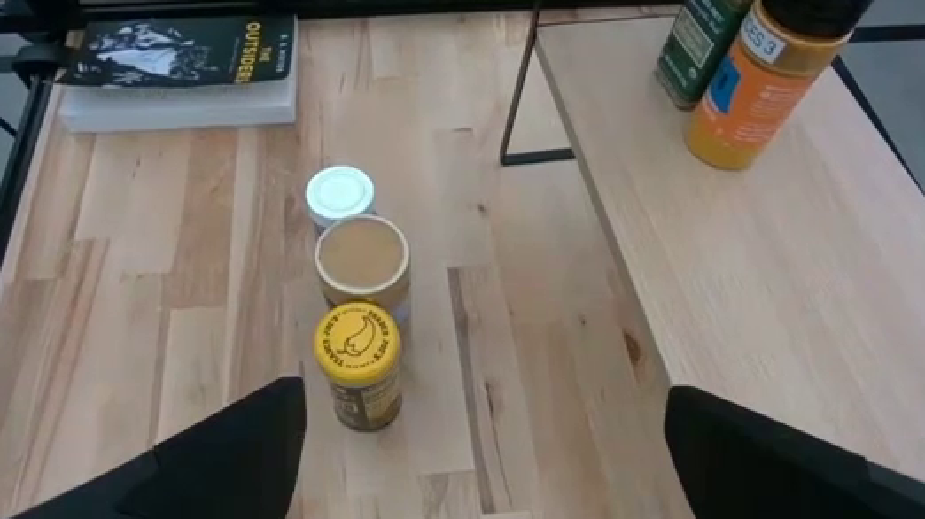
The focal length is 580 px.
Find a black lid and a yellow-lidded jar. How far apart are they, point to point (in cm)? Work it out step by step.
Black lid: at (819, 11), depth: about 25.7 cm
Yellow-lidded jar: at (355, 333), depth: about 32.6 cm
Gap across the image: about 26.5 cm
Depth gap = 32.6 - 25.7 = 6.9 cm
Distance = sqrt(gap across the image^2 + depth gap^2) = sqrt(26.5^2 + 6.9^2) = 27.4 cm
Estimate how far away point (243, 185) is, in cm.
51.2
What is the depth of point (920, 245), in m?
0.324
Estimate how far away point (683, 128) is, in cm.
35.8
